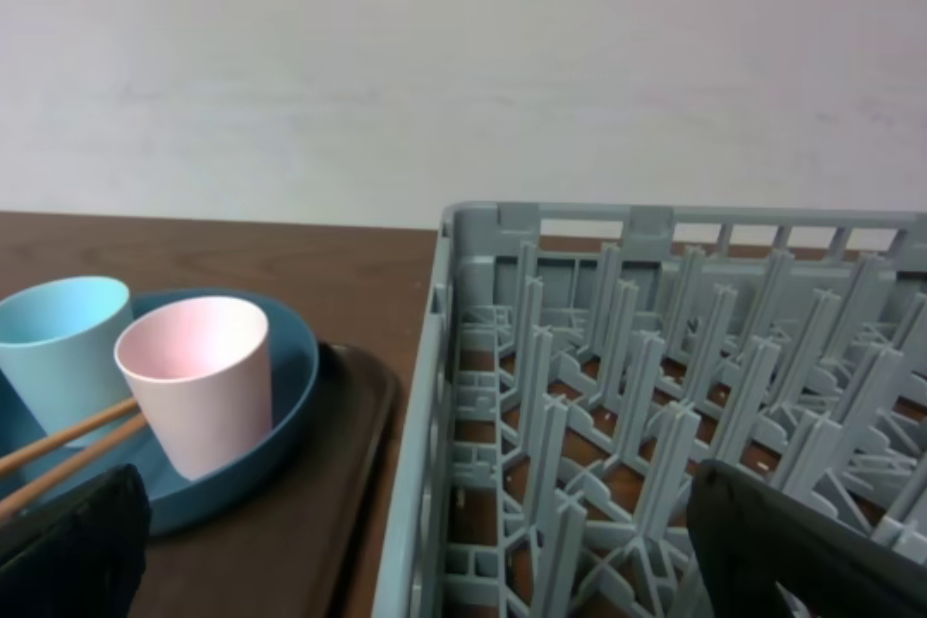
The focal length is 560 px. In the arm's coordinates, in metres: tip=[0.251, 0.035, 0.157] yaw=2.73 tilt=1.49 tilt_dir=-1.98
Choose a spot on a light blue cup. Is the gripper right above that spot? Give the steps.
Light blue cup: pixel (54, 378)
Going straight down, the gripper lands: below the image
Offset right in the image ≈ -0.188 m
Offset up in the image ≈ 0.168 m
Image right, in the arm's axes = (cos(yaw), sin(yaw)) = (cos(2.73), sin(2.73)) = (-0.916, 0.400)
Image up, in the arm's axes = (-sin(yaw), cos(yaw)) = (-0.400, -0.916)
Move = offset right · image right + offset up · image up = -0.188 · (-0.916, 0.400) + 0.168 · (-0.400, -0.916) = (0.105, -0.229) m
Target = tip + move = (0.251, 0.035) + (0.105, -0.229) = (0.356, -0.194) m
Length of the move = √(0.105² + (-0.229)²) = 0.252 m
Lined up (within 0.02 m)? 0.252 ≥ 0.02, so no
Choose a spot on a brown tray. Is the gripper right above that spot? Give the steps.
Brown tray: pixel (251, 565)
Going straight down, the gripper lands: below the image
Offset right in the image ≈ -0.081 m
Offset up in the image ≈ 0.109 m
Image right, in the arm's axes = (cos(yaw), sin(yaw)) = (cos(2.73), sin(2.73)) = (-0.916, 0.400)
Image up, in the arm's axes = (-sin(yaw), cos(yaw)) = (-0.400, -0.916)
Move = offset right · image right + offset up · image up = -0.081 · (-0.916, 0.400) + 0.109 · (-0.400, -0.916) = (0.031, -0.132) m
Target = tip + move = (0.251, 0.035) + (0.031, -0.132) = (0.282, -0.097) m
Length of the move = √(0.031² + (-0.132)²) = 0.136 m
Lined up (within 0.02 m)? 0.136 ≥ 0.02, so no
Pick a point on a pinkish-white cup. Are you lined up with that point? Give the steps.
Pinkish-white cup: pixel (191, 352)
Going straight down, the gripper lands: below the image
Offset right in the image ≈ -0.125 m
Offset up in the image ≈ 0.196 m
Image right, in the arm's axes = (cos(yaw), sin(yaw)) = (cos(2.73), sin(2.73)) = (-0.916, 0.400)
Image up, in the arm's axes = (-sin(yaw), cos(yaw)) = (-0.400, -0.916)
Move = offset right · image right + offset up · image up = -0.125 · (-0.916, 0.400) + 0.196 · (-0.400, -0.916) = (0.036, -0.230) m
Target = tip + move = (0.251, 0.035) + (0.036, -0.230) = (0.287, -0.195) m
Length of the move = √(0.036² + (-0.230)²) = 0.233 m
Lined up (within 0.02 m)? 0.233 ≥ 0.02, so no
